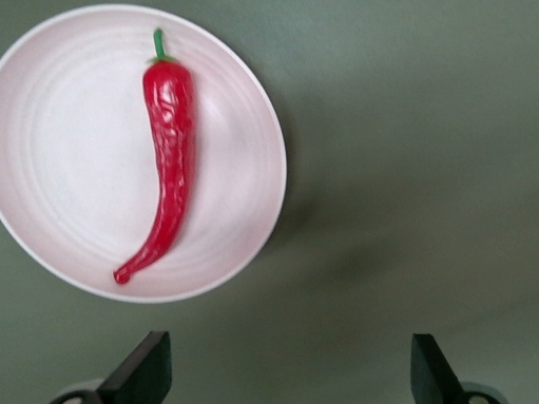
Q: Which side of the red chili pepper @ 169,172 is its near side to the gripper, right or left, as the camera sees it?
A: right
Q: To move the pink plate @ 52,194 off the picture by the shortest route, should it be slid left or right?
A: left
